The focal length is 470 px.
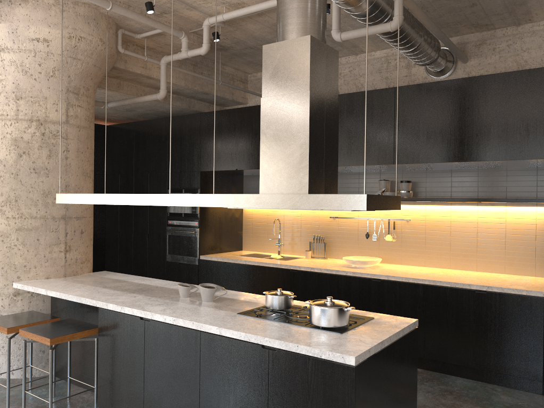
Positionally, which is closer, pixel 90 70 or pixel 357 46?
pixel 90 70

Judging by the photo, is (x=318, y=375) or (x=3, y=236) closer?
(x=318, y=375)

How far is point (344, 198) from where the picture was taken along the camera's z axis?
2.71 m

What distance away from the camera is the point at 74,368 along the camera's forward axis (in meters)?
4.45

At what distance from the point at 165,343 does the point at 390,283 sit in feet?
9.21

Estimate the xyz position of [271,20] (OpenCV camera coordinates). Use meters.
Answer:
(-0.01, -2.07, 5.34)

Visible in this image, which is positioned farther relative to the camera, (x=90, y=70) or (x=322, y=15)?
(x=90, y=70)

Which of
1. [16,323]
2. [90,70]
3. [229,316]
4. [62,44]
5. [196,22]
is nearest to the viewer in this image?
[229,316]

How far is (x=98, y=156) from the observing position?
798cm

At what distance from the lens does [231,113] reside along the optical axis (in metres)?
6.51

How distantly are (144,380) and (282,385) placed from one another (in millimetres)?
1206

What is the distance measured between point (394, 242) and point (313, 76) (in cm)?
374

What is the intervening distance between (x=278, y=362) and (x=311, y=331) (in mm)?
305

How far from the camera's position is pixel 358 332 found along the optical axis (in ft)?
9.47

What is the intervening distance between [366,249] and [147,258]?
343cm

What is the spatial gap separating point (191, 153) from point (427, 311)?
3.92 metres

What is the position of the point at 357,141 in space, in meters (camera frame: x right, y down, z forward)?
(0.98, -0.71, 5.42)

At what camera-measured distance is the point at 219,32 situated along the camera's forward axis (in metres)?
5.34

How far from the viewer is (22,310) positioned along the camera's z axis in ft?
15.0

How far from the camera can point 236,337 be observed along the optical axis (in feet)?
9.46

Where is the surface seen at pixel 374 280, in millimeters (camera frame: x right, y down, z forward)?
(1144, 857, 5295)

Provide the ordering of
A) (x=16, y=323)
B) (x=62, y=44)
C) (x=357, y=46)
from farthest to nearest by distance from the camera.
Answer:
(x=357, y=46), (x=62, y=44), (x=16, y=323)

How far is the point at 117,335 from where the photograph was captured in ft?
11.6
